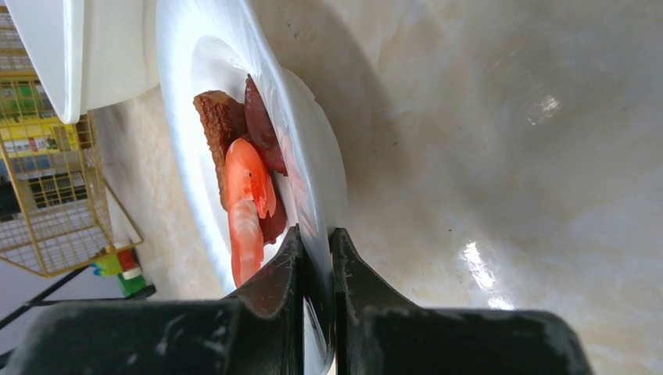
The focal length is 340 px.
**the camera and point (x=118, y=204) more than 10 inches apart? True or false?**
true

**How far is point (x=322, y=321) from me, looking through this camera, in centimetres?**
Approximately 10.5 centimetres.

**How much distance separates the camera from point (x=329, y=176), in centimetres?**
Somewhere near 13.7 centimetres.

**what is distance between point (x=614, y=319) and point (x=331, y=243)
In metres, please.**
I get 0.101 metres.

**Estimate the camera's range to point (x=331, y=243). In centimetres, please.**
It's about 12.2 centimetres away.

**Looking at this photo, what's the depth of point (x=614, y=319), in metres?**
0.114 metres, roughly.

